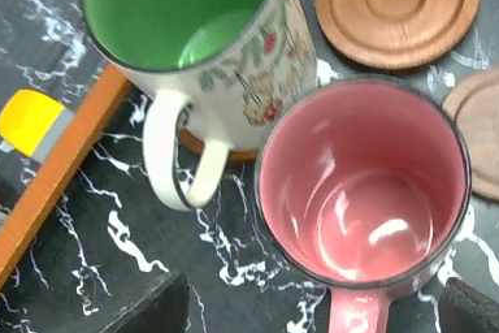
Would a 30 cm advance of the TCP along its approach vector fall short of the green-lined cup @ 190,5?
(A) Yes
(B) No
B
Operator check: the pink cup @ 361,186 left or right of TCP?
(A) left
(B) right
B
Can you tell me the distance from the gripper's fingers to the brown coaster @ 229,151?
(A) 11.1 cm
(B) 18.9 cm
B
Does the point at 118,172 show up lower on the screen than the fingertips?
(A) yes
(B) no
B
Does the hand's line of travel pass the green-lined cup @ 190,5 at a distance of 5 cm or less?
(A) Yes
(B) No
B
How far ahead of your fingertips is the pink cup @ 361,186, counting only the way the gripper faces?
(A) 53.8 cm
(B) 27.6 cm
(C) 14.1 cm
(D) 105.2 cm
C
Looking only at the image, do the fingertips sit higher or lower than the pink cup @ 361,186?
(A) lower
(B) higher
A
